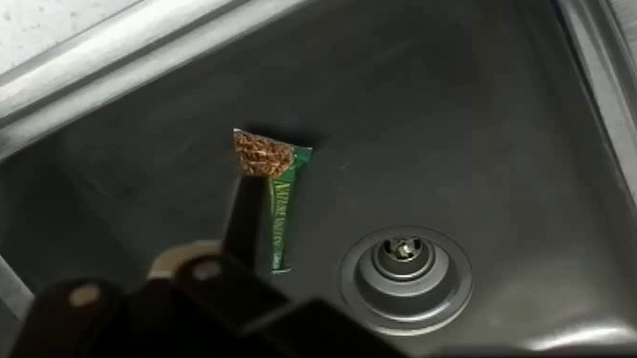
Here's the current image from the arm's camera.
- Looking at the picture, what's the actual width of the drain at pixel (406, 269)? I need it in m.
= 0.112
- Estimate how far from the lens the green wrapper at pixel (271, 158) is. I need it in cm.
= 51.9
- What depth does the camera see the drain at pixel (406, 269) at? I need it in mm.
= 598
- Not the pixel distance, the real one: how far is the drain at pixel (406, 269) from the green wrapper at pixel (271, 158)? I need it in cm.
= 17.0
